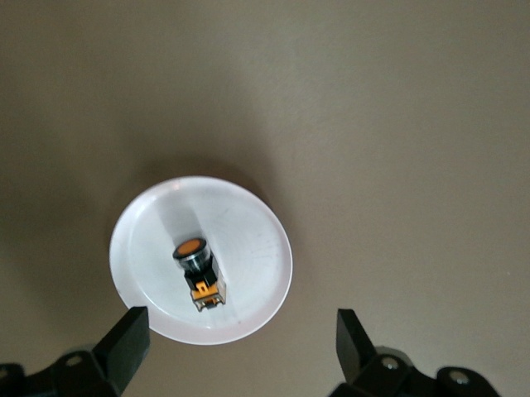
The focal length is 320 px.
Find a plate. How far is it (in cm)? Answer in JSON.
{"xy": [179, 210], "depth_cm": 32.6}
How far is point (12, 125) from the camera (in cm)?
30.9
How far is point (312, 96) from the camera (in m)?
0.305
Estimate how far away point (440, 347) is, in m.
0.375
